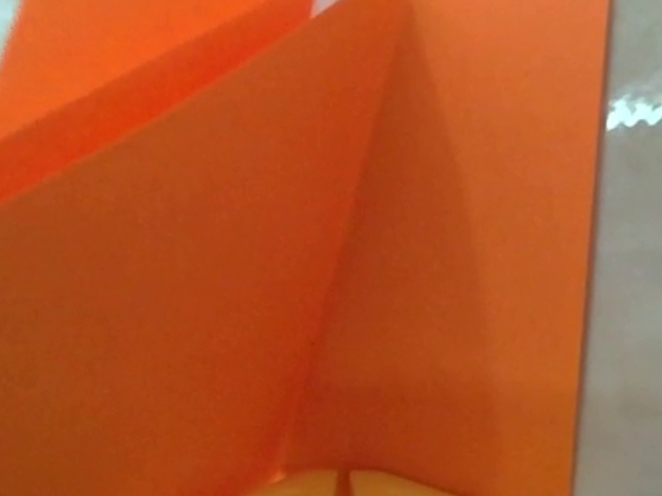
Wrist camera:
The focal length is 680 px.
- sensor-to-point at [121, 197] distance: 6cm
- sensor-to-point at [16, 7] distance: 12cm
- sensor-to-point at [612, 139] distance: 6cm
